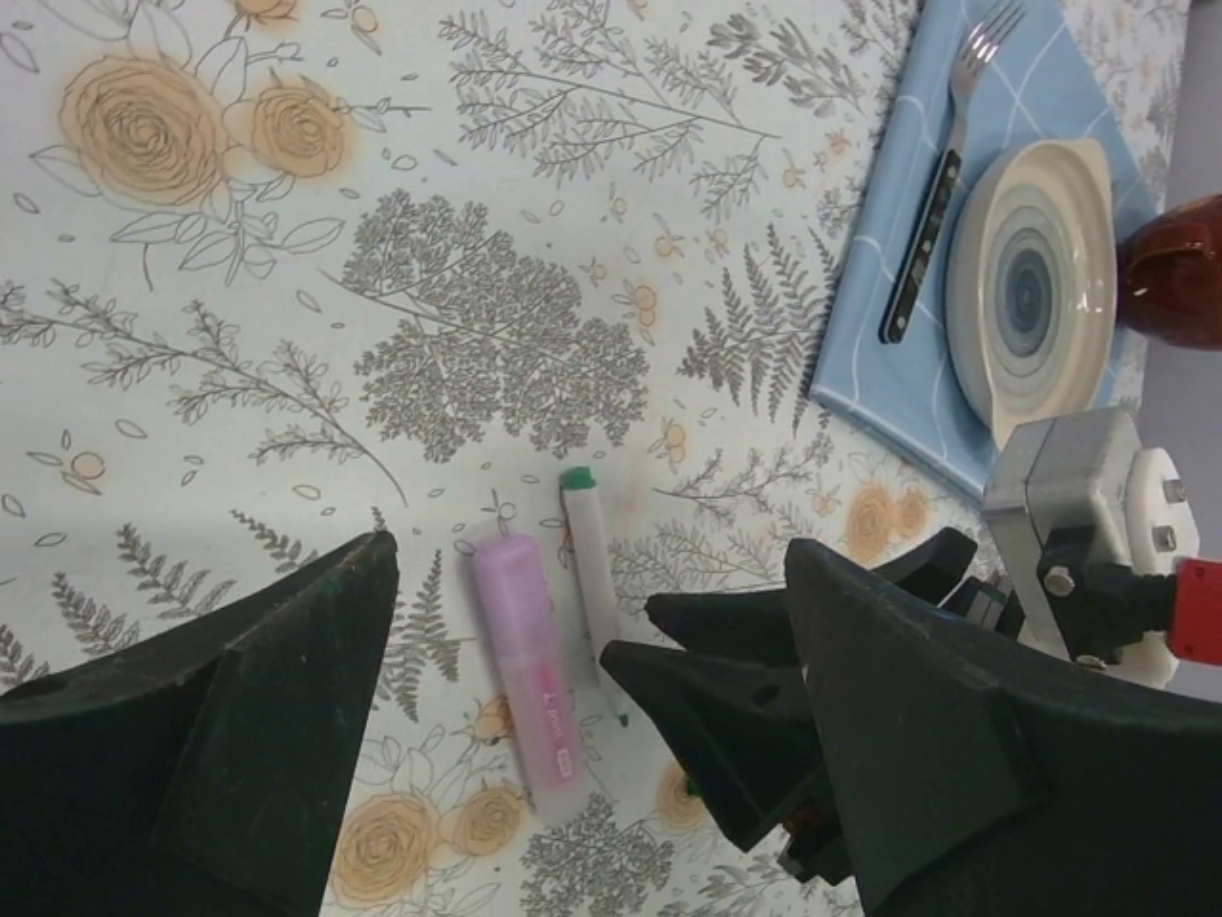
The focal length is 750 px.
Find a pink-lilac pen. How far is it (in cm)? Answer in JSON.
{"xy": [510, 581], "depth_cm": 26.2}
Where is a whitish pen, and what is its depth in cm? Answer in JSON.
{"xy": [579, 488], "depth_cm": 29.2}
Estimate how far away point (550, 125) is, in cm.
27.6
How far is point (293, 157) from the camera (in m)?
0.23
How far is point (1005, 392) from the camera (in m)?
0.46
